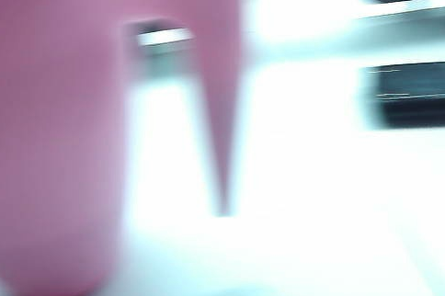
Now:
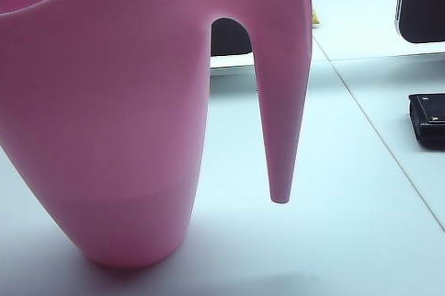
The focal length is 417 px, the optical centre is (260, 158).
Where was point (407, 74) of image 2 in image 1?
[376, 37]
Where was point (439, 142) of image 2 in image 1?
[406, 118]
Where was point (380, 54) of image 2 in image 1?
[346, 15]
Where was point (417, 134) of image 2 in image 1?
[384, 110]
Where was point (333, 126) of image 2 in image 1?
[295, 103]
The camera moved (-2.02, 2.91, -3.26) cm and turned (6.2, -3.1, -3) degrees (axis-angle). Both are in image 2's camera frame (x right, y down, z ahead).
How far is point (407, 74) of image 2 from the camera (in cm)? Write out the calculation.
In image 1: (376, 37)
Lens distortion: small
Without the rotation = (376, 37) rotated by (-6.2, 3.1, 3) degrees = (403, 90)
Shift in y = 90 - 74 = 16 px
Pixels from centre = 90 - 158 = -68 px
Depth = (focal length * move down - pixels from centre * move ahead) / shift = (417 * 2.91 - (-68) * (-3.26)) / 16 = (1213.47 - 221.68) / 16 = 991.79 / 16 = 62.0 cm
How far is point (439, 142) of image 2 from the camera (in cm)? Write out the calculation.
In image 1: (406, 118)
Lens distortion: small
Without the rotation = (406, 118) rotated by (-6.2, 3.1, 3) degrees = (432, 171)
Shift in y = 171 - 142 = 29 px
Pixels from centre = 171 - 158 = 13 px
Depth = (focal length * move down - pixels from centre * move ahead) / shift = (417 * 2.91 - 13 * (-3.26)) / 29 = (1213.47 - (-42.38)) / 29 = 1255.85 / 29 = 43.3 cm
